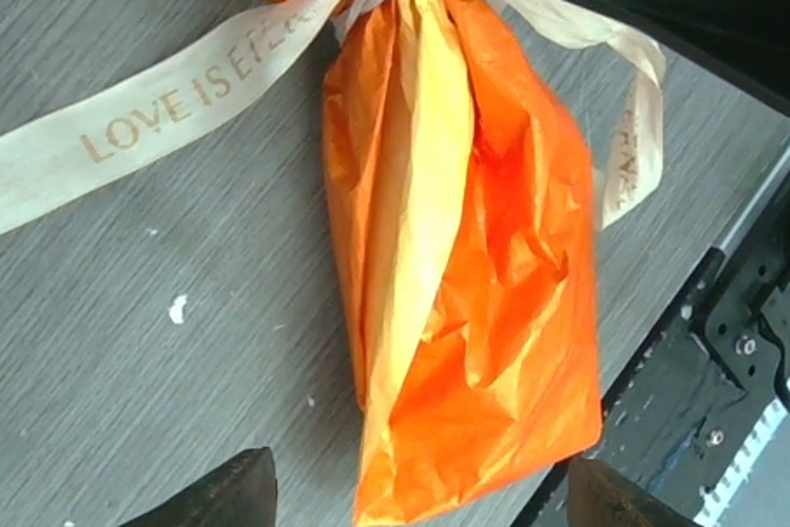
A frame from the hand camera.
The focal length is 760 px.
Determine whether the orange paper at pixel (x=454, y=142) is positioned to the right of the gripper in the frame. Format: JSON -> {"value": true}
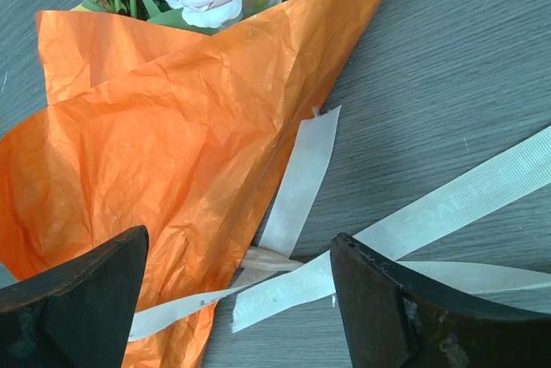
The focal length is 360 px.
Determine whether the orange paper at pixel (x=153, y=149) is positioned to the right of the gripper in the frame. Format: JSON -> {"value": false}
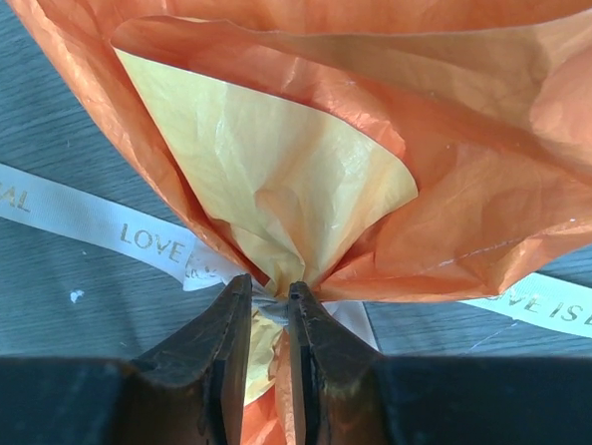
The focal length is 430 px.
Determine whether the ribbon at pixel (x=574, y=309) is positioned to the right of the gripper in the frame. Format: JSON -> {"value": true}
